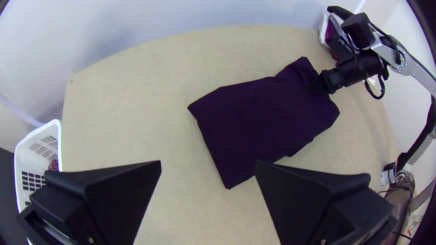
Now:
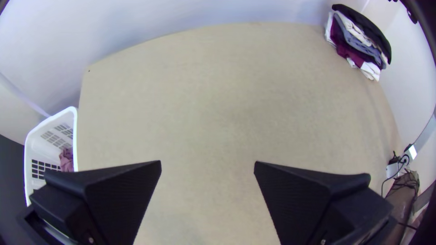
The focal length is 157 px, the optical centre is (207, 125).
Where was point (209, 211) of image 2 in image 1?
[199, 229]
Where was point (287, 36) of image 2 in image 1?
[280, 39]
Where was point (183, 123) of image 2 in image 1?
[169, 137]
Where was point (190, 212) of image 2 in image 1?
[179, 231]
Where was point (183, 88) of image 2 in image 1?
[169, 98]
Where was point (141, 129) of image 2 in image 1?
[126, 143]
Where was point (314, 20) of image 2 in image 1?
[308, 22]
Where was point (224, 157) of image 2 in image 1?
[213, 174]
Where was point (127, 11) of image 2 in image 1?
[112, 14]
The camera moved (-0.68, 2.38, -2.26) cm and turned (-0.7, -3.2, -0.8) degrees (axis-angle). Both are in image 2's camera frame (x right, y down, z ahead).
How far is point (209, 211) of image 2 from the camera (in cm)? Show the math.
In image 1: (199, 229)
Lens distortion: too large to triangulate
Depth by eye ≈ 25.6 cm
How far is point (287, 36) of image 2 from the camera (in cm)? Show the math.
In image 1: (280, 39)
Lens distortion: too large to triangulate
Depth by eye ≈ 41.8 cm
